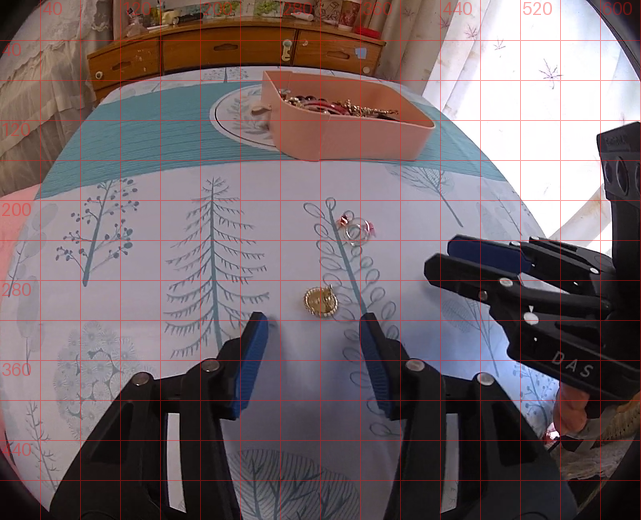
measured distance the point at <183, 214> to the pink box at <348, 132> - 15.0 cm
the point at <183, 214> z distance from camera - 15.6 cm
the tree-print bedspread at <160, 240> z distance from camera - 14.2 cm
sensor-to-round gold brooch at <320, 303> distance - 13.6 cm
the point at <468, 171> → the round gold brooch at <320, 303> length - 28.3 cm
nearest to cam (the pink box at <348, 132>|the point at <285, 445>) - the point at <285, 445>
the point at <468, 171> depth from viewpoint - 27.5 cm
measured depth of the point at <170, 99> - 25.6 cm
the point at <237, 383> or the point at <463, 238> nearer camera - the point at <237, 383>
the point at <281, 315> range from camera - 13.2 cm
